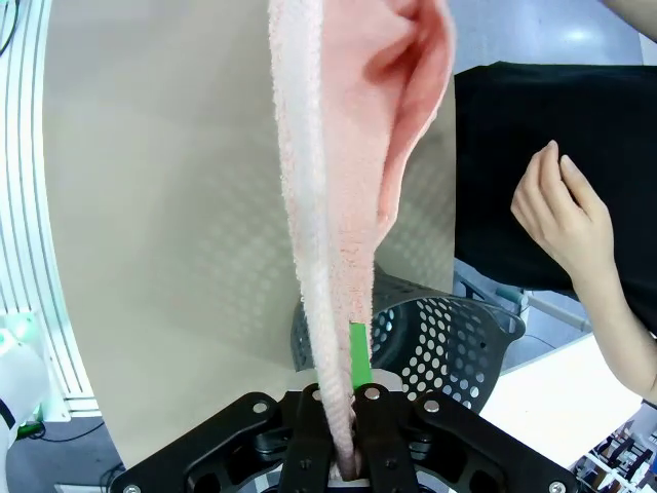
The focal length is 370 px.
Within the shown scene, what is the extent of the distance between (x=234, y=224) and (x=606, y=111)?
1.632 ft

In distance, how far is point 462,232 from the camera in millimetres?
612

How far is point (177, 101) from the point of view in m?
0.41

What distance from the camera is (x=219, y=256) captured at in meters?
0.47

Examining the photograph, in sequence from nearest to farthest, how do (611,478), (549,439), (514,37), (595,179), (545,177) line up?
(545,177) → (595,179) → (549,439) → (514,37) → (611,478)

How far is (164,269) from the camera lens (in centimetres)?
45.4

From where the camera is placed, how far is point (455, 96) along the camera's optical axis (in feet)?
1.81

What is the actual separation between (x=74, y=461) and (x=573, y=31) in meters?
3.70

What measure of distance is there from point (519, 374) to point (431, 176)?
514mm

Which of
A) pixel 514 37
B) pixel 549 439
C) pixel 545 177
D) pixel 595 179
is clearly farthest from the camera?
pixel 514 37

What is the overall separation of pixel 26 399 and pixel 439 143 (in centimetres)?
87.8

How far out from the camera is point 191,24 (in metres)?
0.39

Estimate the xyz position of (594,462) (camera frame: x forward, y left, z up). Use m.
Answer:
(2.209, -2.279, -1.812)

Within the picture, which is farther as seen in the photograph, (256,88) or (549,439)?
(549,439)

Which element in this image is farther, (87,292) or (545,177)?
(87,292)

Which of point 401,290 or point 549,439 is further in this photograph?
point 549,439

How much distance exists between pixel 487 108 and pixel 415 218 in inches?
8.12

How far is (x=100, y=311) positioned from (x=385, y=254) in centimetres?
42.0

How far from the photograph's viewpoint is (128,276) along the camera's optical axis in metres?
0.44

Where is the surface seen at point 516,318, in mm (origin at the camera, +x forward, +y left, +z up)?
(364, -203, -73)

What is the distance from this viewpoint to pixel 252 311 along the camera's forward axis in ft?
1.65

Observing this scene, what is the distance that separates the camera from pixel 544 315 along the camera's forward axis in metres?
2.00

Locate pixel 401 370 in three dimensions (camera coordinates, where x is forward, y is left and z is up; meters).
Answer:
(0.567, -0.116, -0.190)
